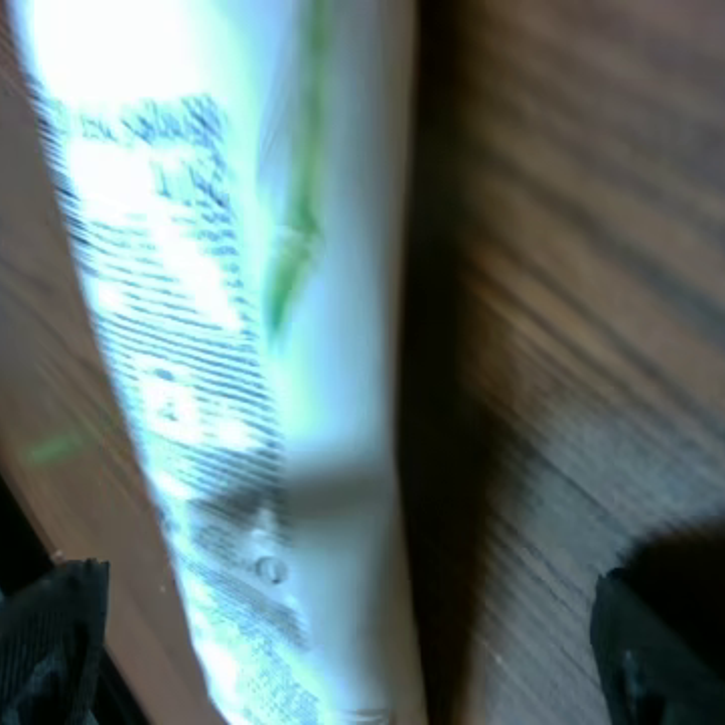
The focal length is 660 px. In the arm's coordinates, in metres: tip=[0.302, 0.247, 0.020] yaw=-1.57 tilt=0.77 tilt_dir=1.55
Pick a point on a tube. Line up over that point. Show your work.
Tube: at (224, 103)
Going straight down, the gripper lands at: (407, 556)
Offset right in the picture: about -0.015 m
Offset up in the picture: about 0.067 m
Picture right, in the arm's axes = (cos(yaw), sin(yaw)) = (cos(-1.57), sin(-1.57)) = (0.001, -1.000)
Picture up, in the arm's axes = (-sin(yaw), cos(yaw)) = (1.000, 0.001)
Move = offset right * picture right + offset up * picture up = -0.015 * (0.001, -1.000) + 0.067 * (1.000, 0.001) = (0.067, 0.015) m
Target = tip + move = (0.302, 0.247) + (0.067, 0.015) = (0.369, 0.262) m
Length of the move = sqrt(0.067^2 + 0.015^2) = 0.069 m
Lined up before moving (within 0.02 m)? 0.069 >= 0.02, so no
